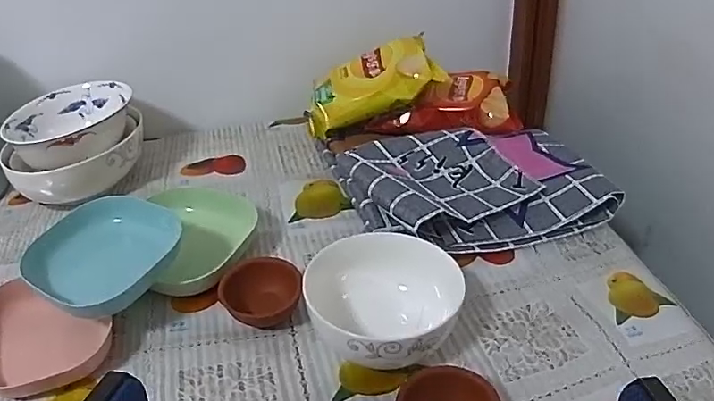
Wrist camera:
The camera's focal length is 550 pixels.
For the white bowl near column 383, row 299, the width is 119 mm.
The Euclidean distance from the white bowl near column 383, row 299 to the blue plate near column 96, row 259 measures 268 mm.
